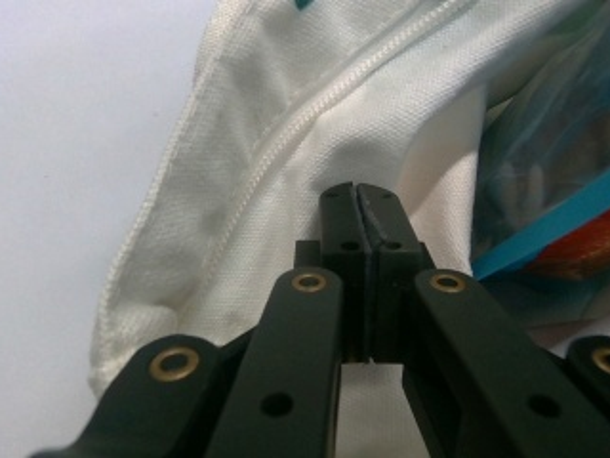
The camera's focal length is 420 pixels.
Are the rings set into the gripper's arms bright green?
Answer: No, the rings set into the gripper's arms are a brass or gold colour.
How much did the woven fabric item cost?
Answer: The photo cannot show what the fabric item cost.
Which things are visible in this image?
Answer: A black gripper, a white cloth item with a raised seam, and a partly visible shiny item with blue and red areas are in view on a pale surface.
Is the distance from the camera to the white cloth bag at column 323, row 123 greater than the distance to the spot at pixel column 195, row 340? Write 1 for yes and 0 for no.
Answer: 1
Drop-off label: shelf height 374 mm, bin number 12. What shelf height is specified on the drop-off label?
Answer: 374 mm.
